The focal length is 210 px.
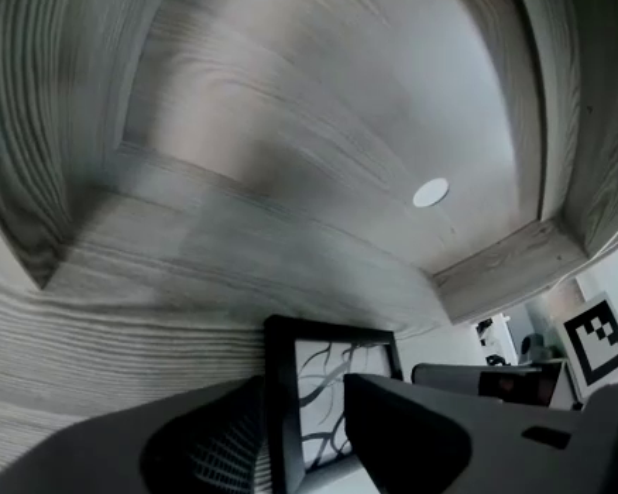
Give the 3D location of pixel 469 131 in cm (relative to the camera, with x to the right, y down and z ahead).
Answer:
(16.1, -12.1, 17.9)

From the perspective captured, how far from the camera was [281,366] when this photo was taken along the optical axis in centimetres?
12.7

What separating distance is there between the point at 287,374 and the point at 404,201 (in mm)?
234

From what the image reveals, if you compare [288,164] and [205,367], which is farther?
[288,164]

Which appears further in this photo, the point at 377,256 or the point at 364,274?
the point at 377,256

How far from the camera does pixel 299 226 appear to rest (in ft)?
0.74

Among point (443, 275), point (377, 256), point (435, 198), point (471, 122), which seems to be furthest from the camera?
point (443, 275)

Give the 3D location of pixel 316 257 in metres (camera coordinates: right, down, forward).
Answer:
(0.008, 0.011, 0.218)

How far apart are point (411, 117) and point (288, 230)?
153mm

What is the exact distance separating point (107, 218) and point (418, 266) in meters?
0.48

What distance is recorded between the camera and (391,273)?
1.061ft

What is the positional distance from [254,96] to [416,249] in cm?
33.7

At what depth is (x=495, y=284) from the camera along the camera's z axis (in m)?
0.38

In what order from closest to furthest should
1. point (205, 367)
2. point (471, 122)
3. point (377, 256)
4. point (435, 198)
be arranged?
point (205, 367) → point (471, 122) → point (435, 198) → point (377, 256)

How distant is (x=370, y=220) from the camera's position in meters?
0.28

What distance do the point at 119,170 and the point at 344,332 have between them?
0.735 feet

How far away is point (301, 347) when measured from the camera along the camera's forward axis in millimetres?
149

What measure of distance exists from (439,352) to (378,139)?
1.181ft

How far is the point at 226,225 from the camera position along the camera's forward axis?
0.532 feet

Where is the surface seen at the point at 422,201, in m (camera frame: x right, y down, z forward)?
(0.146, -0.062, 0.260)

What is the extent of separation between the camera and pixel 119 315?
8.4cm

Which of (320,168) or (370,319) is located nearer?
(320,168)

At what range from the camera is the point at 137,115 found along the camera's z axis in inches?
4.71
